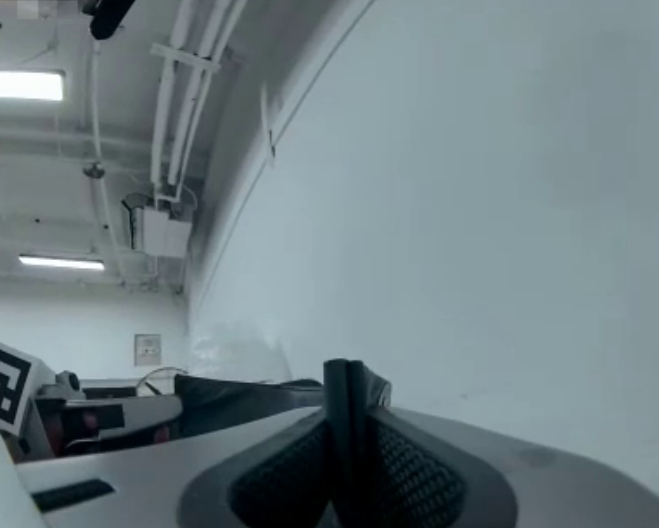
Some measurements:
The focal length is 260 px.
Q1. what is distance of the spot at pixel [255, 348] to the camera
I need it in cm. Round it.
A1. 86 cm

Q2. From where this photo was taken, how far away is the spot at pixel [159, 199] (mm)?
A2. 2322 mm

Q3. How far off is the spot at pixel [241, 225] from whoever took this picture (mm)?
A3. 1534 mm

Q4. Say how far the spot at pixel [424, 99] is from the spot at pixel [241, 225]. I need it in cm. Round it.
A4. 129 cm

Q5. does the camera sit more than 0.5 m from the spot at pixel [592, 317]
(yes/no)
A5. no

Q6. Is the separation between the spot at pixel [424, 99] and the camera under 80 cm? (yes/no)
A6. yes

